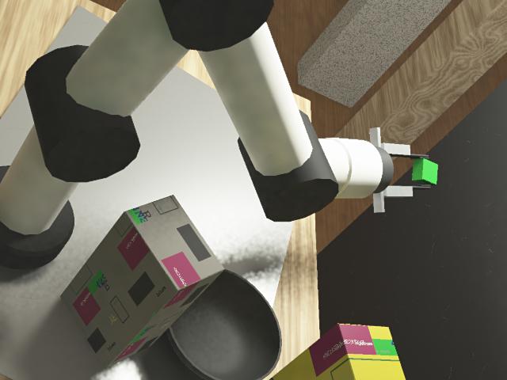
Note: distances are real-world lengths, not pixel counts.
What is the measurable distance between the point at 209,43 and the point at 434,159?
828mm

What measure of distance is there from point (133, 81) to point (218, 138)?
18.51 inches

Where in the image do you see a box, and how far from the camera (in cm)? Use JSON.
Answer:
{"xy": [140, 279], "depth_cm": 86.5}

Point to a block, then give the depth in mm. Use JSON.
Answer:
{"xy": [425, 172], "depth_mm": 1211}

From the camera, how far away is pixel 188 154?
3.948 ft

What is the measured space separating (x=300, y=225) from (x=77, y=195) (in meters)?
0.33

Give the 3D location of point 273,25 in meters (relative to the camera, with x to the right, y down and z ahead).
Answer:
(0.074, -0.599, 3.244)

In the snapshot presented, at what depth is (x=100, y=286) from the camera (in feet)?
2.99

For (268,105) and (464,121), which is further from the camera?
(464,121)

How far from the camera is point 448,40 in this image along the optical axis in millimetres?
2544

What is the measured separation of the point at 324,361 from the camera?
90.9 centimetres

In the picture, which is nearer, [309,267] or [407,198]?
[309,267]

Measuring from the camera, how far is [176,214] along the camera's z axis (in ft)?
2.92

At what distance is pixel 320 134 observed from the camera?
3006 millimetres

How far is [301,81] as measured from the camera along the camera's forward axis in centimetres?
309.5

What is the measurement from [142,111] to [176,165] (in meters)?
0.09

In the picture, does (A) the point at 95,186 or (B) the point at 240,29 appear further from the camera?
(A) the point at 95,186

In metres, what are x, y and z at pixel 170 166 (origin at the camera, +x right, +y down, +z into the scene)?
(-0.109, -0.031, 1.172)

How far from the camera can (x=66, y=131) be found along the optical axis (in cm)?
80.1
